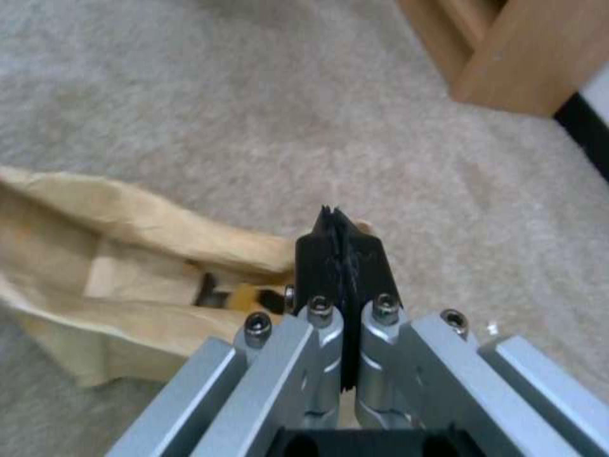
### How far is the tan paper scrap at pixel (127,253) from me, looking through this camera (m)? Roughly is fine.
around 0.17 m

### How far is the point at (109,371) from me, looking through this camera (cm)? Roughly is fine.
around 15 cm

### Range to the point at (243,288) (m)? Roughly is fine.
around 0.18 m

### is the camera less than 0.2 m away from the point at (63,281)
yes

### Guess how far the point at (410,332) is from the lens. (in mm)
around 81 mm

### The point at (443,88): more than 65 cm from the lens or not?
no

